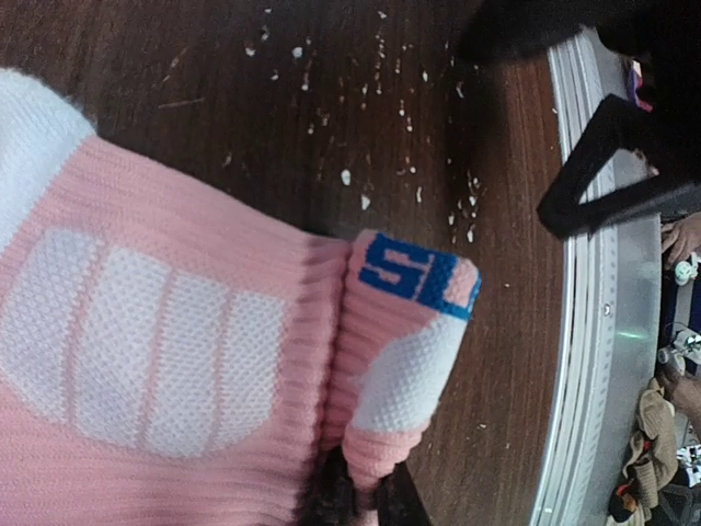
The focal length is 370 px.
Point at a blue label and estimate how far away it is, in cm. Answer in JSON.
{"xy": [422, 282], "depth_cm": 7.8}
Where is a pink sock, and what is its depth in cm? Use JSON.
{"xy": [171, 318], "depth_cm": 6.4}
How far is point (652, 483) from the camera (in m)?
0.382
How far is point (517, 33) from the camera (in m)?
0.063
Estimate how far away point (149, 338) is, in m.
0.061
